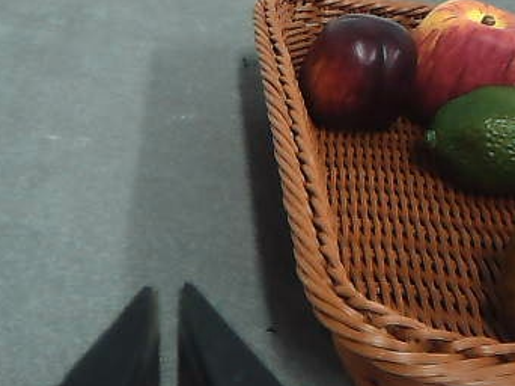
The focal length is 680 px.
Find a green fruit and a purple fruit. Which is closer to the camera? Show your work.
Green fruit: pixel (514, 137), depth: about 32.7 cm
Purple fruit: pixel (359, 68), depth: about 36.6 cm
Compare the depths: 32.7 < 36.6
Answer: green fruit
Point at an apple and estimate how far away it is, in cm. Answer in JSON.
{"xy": [476, 47], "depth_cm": 36.6}
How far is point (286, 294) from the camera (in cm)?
29.1
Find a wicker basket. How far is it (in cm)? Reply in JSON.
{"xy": [341, 275], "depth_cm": 21.4}
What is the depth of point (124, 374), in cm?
9.0
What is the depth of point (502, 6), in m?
0.651
